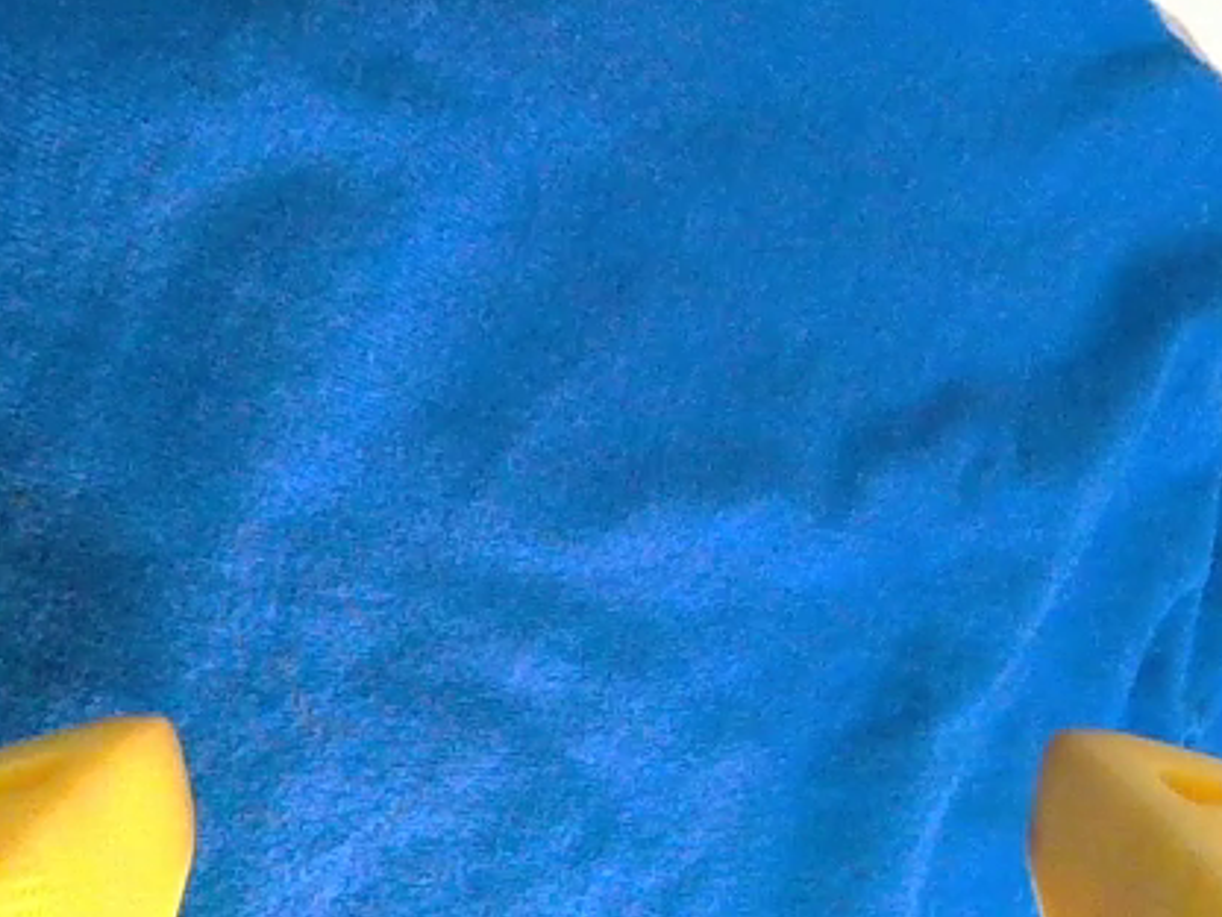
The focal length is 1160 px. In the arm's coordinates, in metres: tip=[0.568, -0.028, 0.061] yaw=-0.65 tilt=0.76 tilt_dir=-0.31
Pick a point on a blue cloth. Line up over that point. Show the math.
Blue cloth: at (480, 233)
Where the gripper would land: (381, 635)
Gap right in the picture ≈ 0.013 m
Gap up in the picture ≈ 0.041 m
Picture right, in the arm's axes = (cos(yaw), sin(yaw)) = (cos(-0.65), sin(-0.65)) = (0.796, -0.605)
Picture up, in the arm's axes = (-sin(yaw), cos(yaw)) = (0.605, 0.796)
Move = gap right * picture right + gap up * picture up = 0.013 * (0.796, -0.605) + 0.041 * (0.605, 0.796) = (0.035, 0.025) m
Goal = tip + move = (0.568, -0.028) + (0.035, 0.025) = (0.603, -0.003) m
Distance to move = sqrt(0.035^2 + 0.025^2) = 0.043 m
Lined up to begin with (within 0.02 m)? 0.043 >= 0.02, so no
